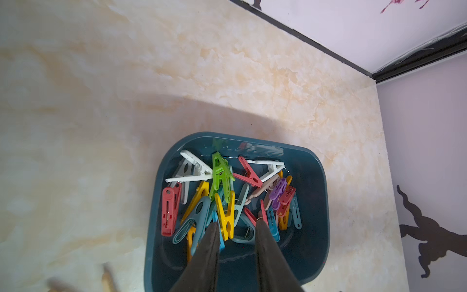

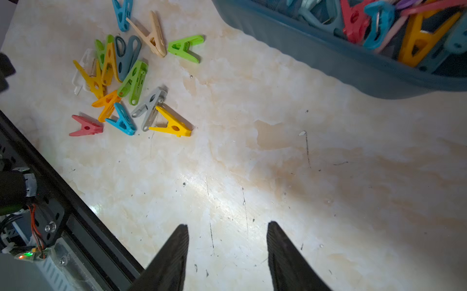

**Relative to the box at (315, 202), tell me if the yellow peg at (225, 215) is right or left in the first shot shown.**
Left.

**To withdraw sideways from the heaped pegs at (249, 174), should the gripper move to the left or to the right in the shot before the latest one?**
Left.

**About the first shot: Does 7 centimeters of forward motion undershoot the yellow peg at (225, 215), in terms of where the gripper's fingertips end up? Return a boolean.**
True

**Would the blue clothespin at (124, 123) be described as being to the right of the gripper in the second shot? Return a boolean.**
False

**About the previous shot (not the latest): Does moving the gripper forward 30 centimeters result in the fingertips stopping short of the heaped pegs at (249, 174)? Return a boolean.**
False

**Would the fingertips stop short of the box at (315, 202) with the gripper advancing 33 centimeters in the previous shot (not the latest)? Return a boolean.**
False

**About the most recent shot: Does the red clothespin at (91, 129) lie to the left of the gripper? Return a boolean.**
True

